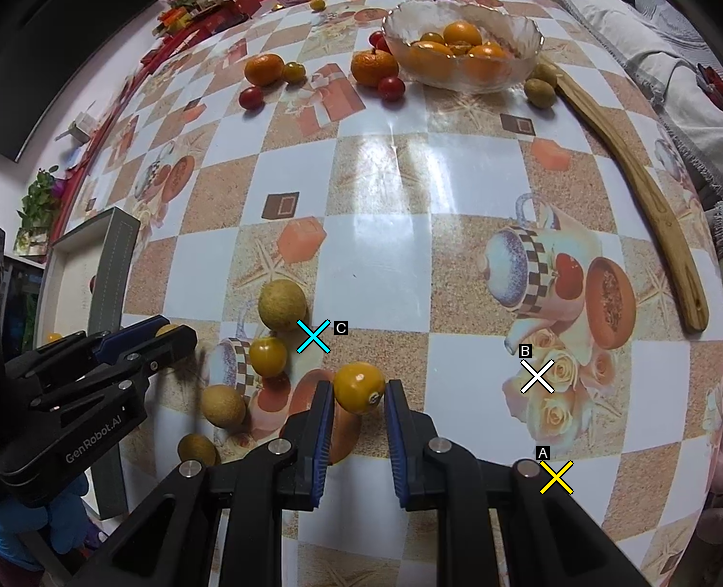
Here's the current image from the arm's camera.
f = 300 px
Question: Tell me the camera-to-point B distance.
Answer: 0.126 m

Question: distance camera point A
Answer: 0.108 m

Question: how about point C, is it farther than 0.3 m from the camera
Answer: no

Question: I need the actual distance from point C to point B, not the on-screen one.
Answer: 0.120 m

